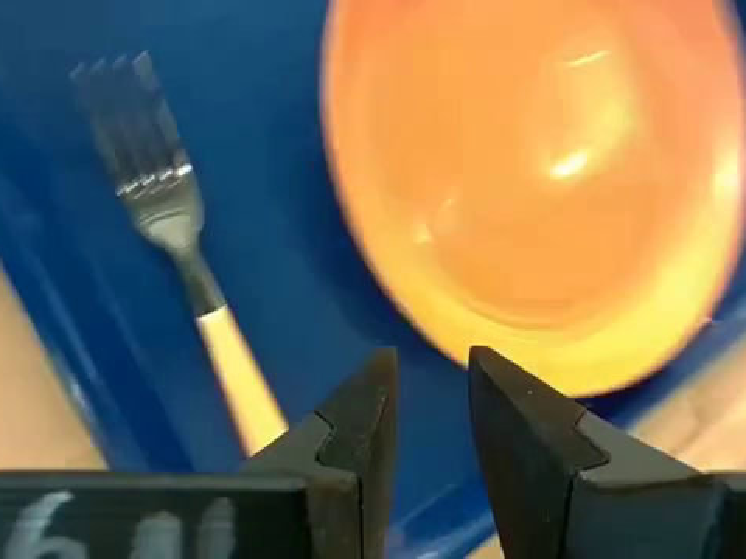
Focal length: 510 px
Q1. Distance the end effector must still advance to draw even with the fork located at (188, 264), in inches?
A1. 3.3 inches forward.

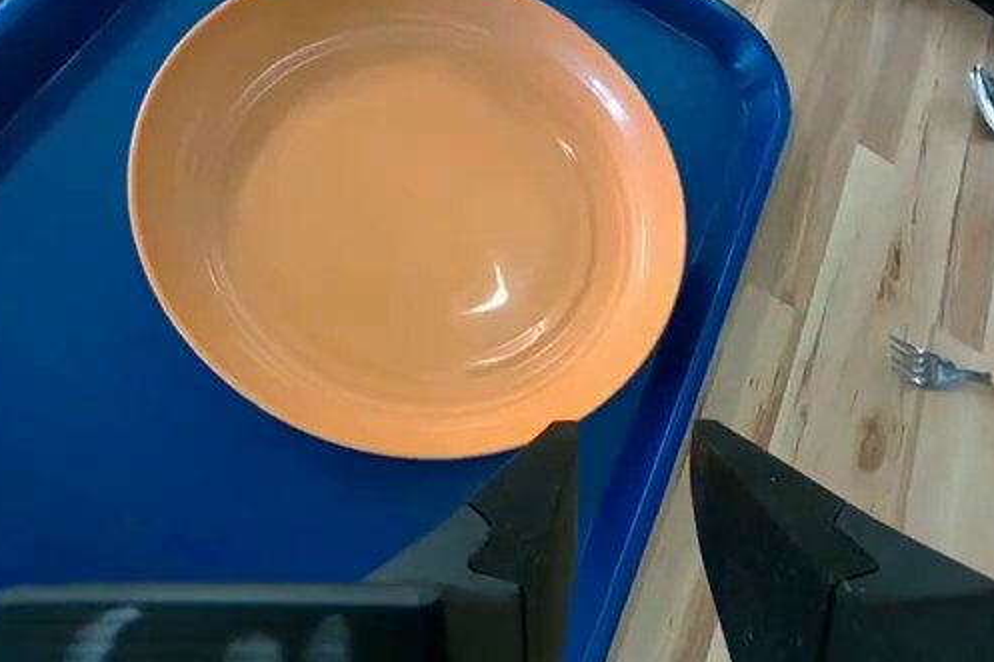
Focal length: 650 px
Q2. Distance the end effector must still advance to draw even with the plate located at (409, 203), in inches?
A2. 9.0 inches forward.

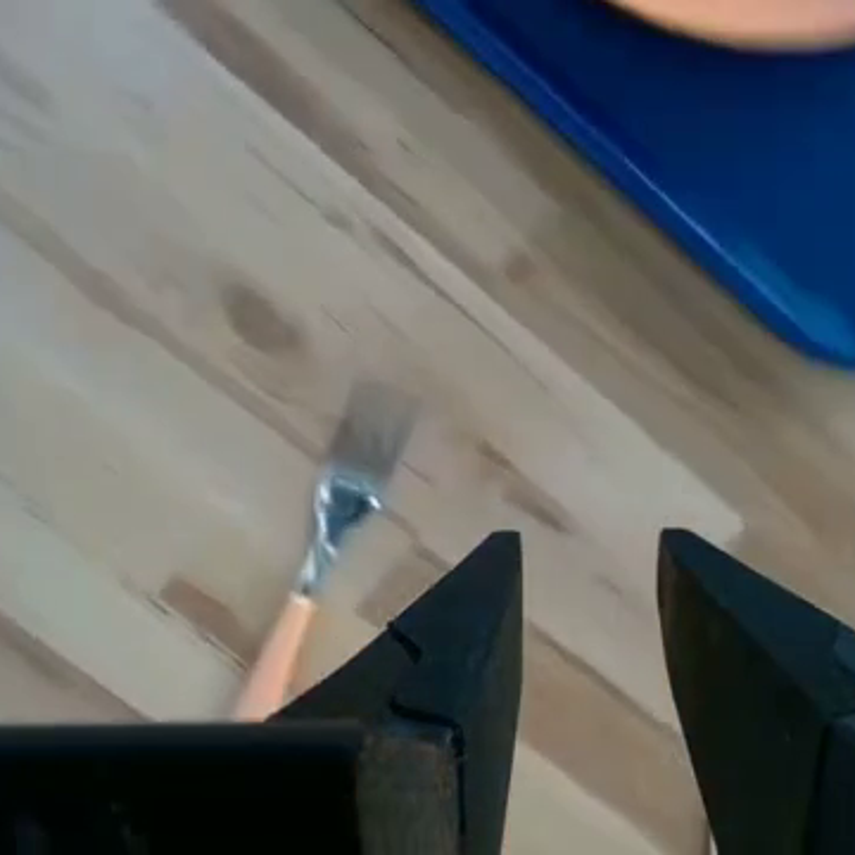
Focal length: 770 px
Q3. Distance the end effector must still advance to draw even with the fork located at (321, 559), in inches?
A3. 6.9 inches forward.

